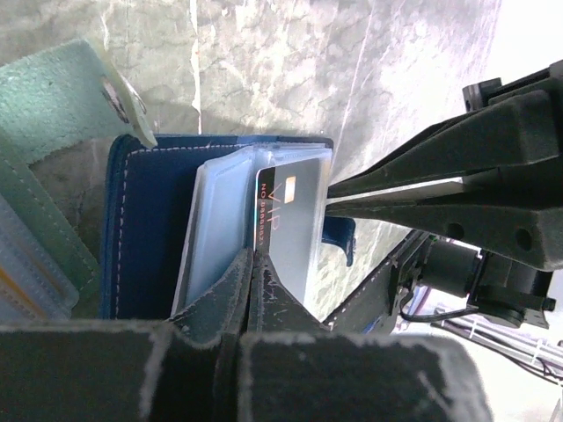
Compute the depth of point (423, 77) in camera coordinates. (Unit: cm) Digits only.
34.0
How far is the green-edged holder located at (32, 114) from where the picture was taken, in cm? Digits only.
9.0
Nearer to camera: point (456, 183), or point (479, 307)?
point (456, 183)
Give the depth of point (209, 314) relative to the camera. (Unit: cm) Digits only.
8.4
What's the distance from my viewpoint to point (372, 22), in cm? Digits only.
23.1
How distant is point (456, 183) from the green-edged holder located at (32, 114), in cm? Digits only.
16.2
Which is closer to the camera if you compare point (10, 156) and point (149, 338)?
point (149, 338)
